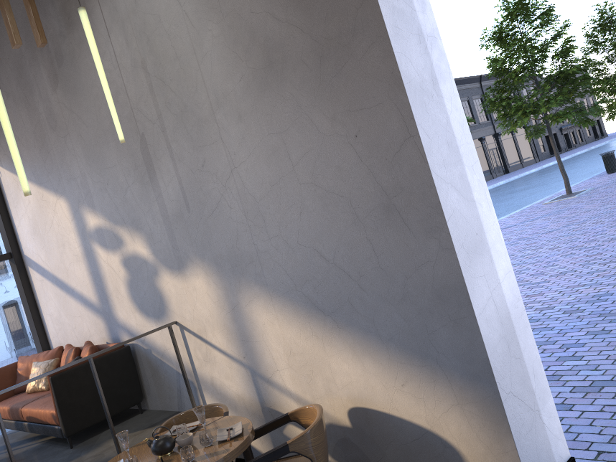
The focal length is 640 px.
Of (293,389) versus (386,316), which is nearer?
(386,316)

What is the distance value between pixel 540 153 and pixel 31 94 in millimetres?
53300

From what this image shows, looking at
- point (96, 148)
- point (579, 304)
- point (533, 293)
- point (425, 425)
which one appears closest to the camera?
point (425, 425)

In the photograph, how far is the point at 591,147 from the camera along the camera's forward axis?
51.2 m

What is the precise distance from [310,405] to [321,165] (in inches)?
62.8

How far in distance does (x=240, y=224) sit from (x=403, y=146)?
1596mm

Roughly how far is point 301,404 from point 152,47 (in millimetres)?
2946

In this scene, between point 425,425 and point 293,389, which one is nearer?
point 425,425

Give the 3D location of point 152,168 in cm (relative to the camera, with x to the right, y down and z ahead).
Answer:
(-131, -53, 531)

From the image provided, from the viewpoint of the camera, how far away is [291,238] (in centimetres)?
432

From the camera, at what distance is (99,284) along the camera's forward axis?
6.52m

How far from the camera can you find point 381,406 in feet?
13.5

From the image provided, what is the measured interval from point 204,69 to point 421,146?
1882 millimetres

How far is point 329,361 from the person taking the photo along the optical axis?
171 inches

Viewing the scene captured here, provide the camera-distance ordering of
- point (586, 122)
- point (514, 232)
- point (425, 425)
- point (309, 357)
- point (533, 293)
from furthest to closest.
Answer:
point (586, 122)
point (514, 232)
point (533, 293)
point (309, 357)
point (425, 425)

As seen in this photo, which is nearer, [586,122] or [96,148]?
[96,148]

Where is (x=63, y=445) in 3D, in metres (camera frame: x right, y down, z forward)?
(-2.31, 2.03, 5.99)

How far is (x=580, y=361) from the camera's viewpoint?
5.88 metres

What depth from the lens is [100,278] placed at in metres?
6.48

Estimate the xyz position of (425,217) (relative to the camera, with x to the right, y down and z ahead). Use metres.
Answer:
(0.64, -0.07, 3.52)

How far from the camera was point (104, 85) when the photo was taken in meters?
4.51

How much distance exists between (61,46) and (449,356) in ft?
15.0

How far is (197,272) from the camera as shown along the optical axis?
205 inches
